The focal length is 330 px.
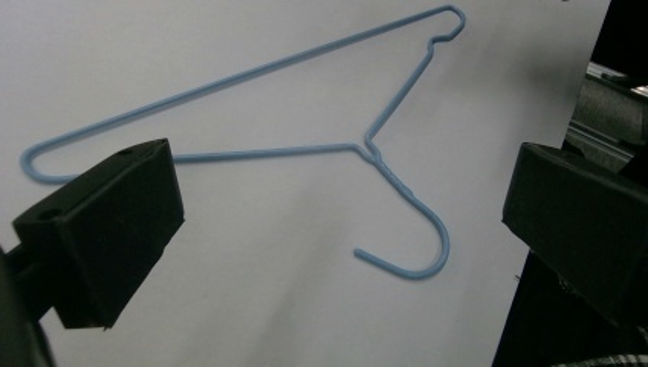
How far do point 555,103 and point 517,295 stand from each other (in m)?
0.185

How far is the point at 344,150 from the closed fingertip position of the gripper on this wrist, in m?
0.134

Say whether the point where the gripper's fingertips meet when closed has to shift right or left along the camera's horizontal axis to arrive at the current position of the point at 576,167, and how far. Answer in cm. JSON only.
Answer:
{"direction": "right", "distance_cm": 4.9}

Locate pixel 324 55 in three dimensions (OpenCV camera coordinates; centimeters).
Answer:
(0.0, -11.3, 29.4)

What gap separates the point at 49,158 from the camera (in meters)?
0.212

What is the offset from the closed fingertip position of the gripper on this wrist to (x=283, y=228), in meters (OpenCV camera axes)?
(-0.030, 0.032, 0.096)

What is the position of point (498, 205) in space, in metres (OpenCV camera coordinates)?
(0.121, 0.015, 0.229)

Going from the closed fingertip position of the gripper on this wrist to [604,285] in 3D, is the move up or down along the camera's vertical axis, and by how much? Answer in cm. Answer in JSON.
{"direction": "down", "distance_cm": 2.5}

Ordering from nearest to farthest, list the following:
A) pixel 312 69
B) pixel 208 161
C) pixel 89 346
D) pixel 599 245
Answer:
pixel 599 245 < pixel 89 346 < pixel 208 161 < pixel 312 69

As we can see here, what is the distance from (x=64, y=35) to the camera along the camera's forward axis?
0.896 ft

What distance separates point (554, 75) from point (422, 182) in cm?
19.8

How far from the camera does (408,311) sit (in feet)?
0.607

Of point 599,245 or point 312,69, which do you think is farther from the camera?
point 312,69

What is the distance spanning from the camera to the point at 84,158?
0.703 ft

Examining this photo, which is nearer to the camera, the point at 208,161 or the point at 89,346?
the point at 89,346

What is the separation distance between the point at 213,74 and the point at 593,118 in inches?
42.93

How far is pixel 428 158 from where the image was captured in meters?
0.244

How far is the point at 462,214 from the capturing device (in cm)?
22.2

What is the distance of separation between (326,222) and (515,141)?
0.561 feet

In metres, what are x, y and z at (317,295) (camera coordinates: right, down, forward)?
(-0.004, 0.062, 0.184)

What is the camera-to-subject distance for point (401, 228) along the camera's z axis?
0.212 metres

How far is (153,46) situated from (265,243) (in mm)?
202

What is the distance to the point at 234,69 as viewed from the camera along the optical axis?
272mm

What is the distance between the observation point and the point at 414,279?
0.195m

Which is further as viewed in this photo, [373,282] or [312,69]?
[312,69]

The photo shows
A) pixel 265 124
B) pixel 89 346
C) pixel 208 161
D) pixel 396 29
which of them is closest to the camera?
pixel 89 346

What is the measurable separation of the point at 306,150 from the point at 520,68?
23.1 cm
